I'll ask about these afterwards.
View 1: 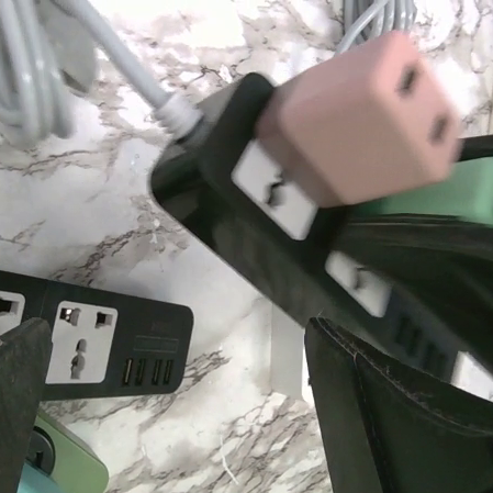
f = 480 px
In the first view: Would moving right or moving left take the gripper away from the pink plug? left
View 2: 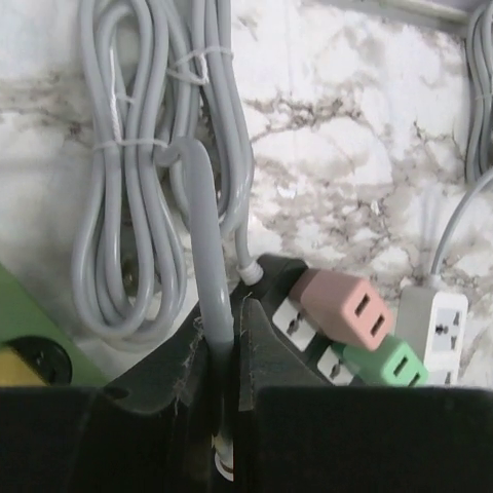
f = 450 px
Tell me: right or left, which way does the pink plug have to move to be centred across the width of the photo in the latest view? left
